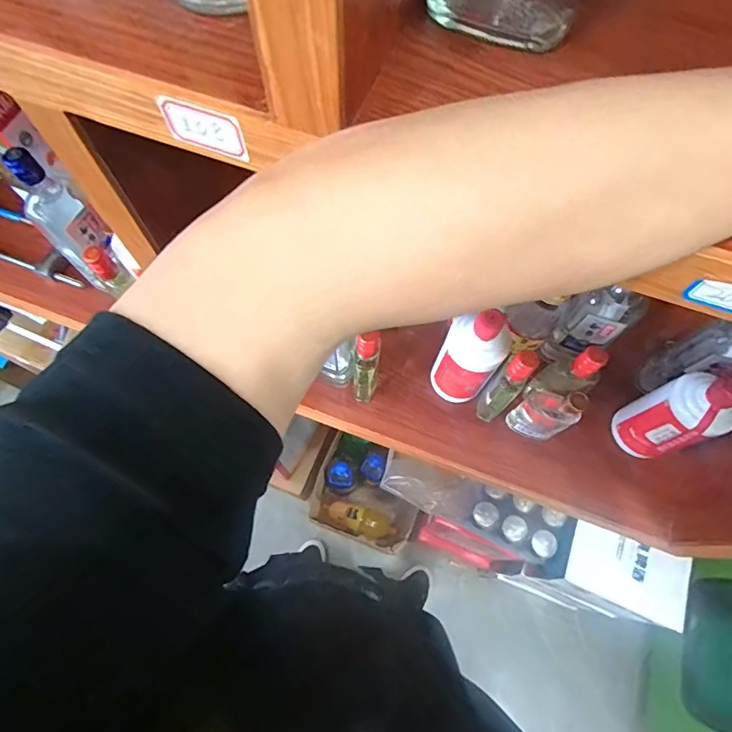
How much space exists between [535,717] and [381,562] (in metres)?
0.697

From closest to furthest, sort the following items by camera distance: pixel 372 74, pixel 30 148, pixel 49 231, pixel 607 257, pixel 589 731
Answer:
pixel 607 257 → pixel 372 74 → pixel 49 231 → pixel 30 148 → pixel 589 731

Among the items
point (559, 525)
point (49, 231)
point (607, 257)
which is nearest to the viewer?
point (607, 257)

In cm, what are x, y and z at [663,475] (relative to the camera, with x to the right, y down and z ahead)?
(41.1, 15.1, 62.0)

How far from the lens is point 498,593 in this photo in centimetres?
152.2

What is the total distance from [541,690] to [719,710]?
51.2cm

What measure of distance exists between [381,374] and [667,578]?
0.745m

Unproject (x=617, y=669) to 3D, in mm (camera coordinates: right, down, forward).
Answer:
(781, 945, 1395)

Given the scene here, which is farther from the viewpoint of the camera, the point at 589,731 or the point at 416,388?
the point at 589,731

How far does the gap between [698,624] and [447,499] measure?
0.880 metres

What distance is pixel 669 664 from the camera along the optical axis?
1.296 m

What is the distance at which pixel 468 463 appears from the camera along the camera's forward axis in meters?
0.643

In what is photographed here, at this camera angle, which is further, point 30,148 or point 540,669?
point 540,669

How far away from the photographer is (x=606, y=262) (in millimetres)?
154

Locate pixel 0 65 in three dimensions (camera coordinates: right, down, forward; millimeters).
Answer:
(-189, -155, 232)

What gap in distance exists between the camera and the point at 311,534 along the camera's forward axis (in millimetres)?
1492

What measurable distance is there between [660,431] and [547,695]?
1350mm

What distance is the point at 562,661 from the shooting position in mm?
1461

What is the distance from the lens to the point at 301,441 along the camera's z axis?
1.451 metres

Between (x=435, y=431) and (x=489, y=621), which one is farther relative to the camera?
(x=489, y=621)

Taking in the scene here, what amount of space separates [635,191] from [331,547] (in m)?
1.502

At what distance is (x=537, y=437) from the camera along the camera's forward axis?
2.078ft

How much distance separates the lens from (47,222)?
0.568m
